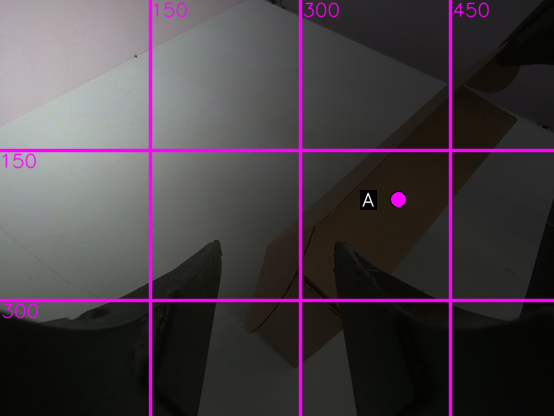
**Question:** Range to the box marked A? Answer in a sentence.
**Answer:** In camera coordinates, the box marked A has a depth of 23.5 cm.

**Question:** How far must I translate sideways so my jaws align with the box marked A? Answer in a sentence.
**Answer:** The side offset from the fingertips to the box marked A works out to 8.5 cm right.

